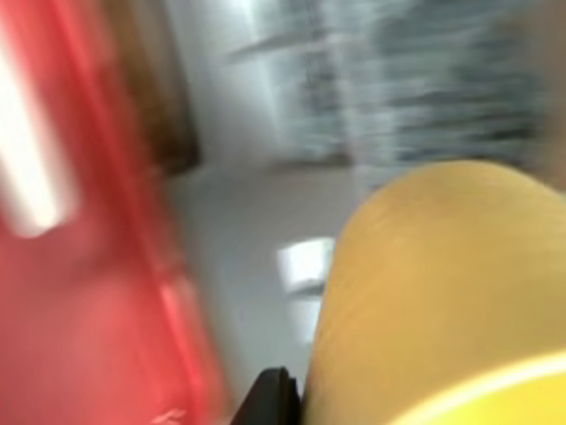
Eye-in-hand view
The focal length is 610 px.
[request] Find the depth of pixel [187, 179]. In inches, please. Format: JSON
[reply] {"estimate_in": 11}
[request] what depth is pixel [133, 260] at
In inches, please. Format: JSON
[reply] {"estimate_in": 10}
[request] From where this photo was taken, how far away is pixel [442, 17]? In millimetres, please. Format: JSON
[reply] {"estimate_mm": 484}
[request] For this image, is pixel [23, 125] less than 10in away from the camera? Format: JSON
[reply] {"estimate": true}
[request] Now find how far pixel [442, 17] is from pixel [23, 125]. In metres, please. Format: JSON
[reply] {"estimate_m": 0.38}
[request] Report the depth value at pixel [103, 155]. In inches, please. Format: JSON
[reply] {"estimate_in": 9}
